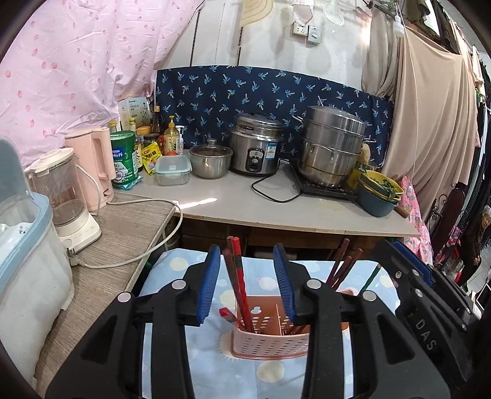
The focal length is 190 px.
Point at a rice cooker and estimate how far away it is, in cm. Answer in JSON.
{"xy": [256, 139], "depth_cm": 76.2}
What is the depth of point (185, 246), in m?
0.804
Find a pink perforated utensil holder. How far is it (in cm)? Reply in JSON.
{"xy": [268, 344], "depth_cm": 20.7}
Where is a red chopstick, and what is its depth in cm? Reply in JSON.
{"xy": [236, 244], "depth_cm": 20.6}
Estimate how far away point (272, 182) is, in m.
0.837
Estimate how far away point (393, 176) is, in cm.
92.9
